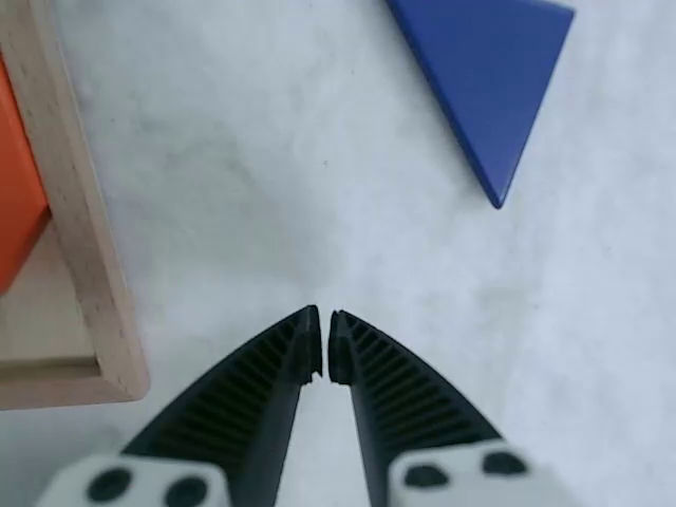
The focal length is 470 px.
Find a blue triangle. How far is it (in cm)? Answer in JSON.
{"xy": [486, 63], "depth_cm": 11.0}
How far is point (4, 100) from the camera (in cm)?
10.9
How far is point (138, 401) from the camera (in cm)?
15.0
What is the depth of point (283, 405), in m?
0.102
